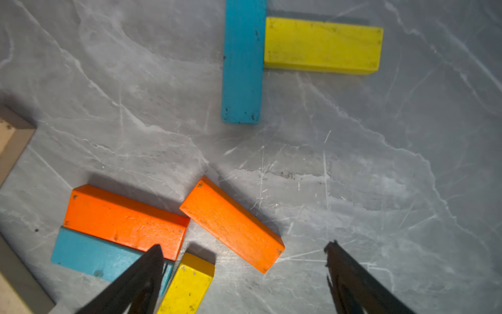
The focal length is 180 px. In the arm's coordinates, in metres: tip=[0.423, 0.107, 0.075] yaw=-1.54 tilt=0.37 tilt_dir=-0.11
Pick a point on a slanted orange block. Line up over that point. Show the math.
Slanted orange block: pixel (232, 224)
Going straight down, the gripper lands at: (243, 213)
Gap right in the picture ≈ -0.009 m
Gap up in the picture ≈ -0.009 m
Picture right, in the arm's axes = (cos(yaw), sin(yaw)) = (cos(-1.54), sin(-1.54)) = (0.031, -1.000)
Picture up, in the arm's axes = (-sin(yaw), cos(yaw)) = (1.000, 0.031)
Move = gap right × picture right + gap up × picture up = -0.009 × (0.031, -1.000) + (-0.009) × (1.000, 0.031) = (-0.009, 0.009) m
Target = tip + move = (0.423, 0.107) + (-0.009, 0.009) = (0.414, 0.116) m
Length of the move = √((-0.009)² + 0.009²) = 0.013 m
Already lined up (within 0.02 m)? 0.013 < 0.02, so yes
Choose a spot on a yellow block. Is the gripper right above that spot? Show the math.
Yellow block: pixel (322, 45)
Going straight down, the gripper lands at: (243, 213)
Gap right in the picture ≈ 0.059 m
Gap up in the picture ≈ 0.123 m
Picture right, in the arm's axes = (cos(yaw), sin(yaw)) = (cos(-1.54), sin(-1.54)) = (0.031, -1.000)
Picture up, in the arm's axes = (-sin(yaw), cos(yaw)) = (1.000, 0.031)
Move = gap right × picture right + gap up × picture up = 0.059 × (0.031, -1.000) + 0.123 × (1.000, 0.031) = (0.125, -0.055) m
Target = tip + move = (0.423, 0.107) + (0.125, -0.055) = (0.548, 0.052) m
Length of the move = √(0.125² + (-0.055)²) = 0.137 m
Lined up (within 0.02 m)? 0.137 ≥ 0.02, so no
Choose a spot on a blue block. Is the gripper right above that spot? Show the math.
Blue block: pixel (242, 62)
Going straight down, the gripper lands at: (243, 213)
Gap right in the picture ≈ -0.002 m
Gap up in the picture ≈ 0.109 m
Picture right, in the arm's axes = (cos(yaw), sin(yaw)) = (cos(-1.54), sin(-1.54)) = (0.031, -1.000)
Picture up, in the arm's axes = (-sin(yaw), cos(yaw)) = (1.000, 0.031)
Move = gap right × picture right + gap up × picture up = -0.002 × (0.031, -1.000) + 0.109 × (1.000, 0.031) = (0.109, 0.005) m
Target = tip + move = (0.423, 0.107) + (0.109, 0.005) = (0.532, 0.112) m
Length of the move = √(0.109² + 0.005²) = 0.109 m
Lined up (within 0.02 m)? 0.109 ≥ 0.02, so no
